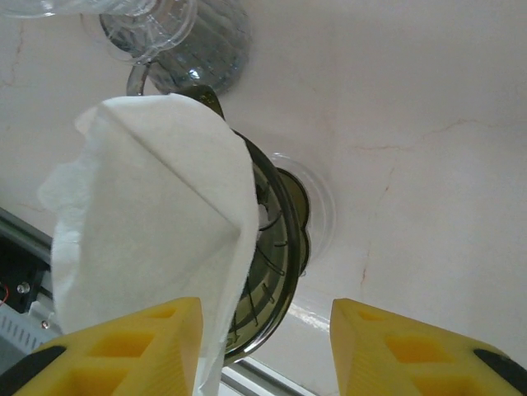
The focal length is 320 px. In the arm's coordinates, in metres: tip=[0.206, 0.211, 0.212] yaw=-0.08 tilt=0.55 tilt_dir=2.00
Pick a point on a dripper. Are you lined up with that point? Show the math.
Dripper: pixel (284, 248)
Where the gripper would land: (289, 287)
Error right in the picture ≈ -0.002 m
Error up in the picture ≈ 0.014 m
Picture right, in the arm's axes = (cos(yaw), sin(yaw)) = (cos(-0.08), sin(-0.08)) = (0.997, -0.080)
Picture up, in the arm's axes = (-sin(yaw), cos(yaw)) = (0.080, 0.997)
Move = error right · picture right + error up · picture up = -0.002 · (0.997, -0.080) + 0.014 · (0.080, 0.997) = (-0.001, 0.014) m
New position = tip + move = (0.206, 0.211) + (-0.001, 0.014) = (0.205, 0.225) m
Distance to move = √((-0.001)² + 0.014²) = 0.014 m
Lined up (within 0.02 m)? 0.014 < 0.02, so yes
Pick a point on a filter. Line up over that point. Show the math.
Filter: pixel (149, 232)
Where the gripper would land: (289, 287)
Error right in the picture ≈ -0.058 m
Error up in the picture ≈ 0.019 m
Picture right, in the arm's axes = (cos(yaw), sin(yaw)) = (cos(-0.08), sin(-0.08)) = (0.997, -0.080)
Picture up, in the arm's axes = (-sin(yaw), cos(yaw)) = (0.080, 0.997)
Move = error right · picture right + error up · picture up = -0.058 · (0.997, -0.080) + 0.019 · (0.080, 0.997) = (-0.056, 0.024) m
New position = tip + move = (0.206, 0.211) + (-0.056, 0.024) = (0.150, 0.235) m
Distance to move = √((-0.056)² + 0.024²) = 0.061 m
Already lined up (within 0.02 m)? 0.061 ≥ 0.02, so no
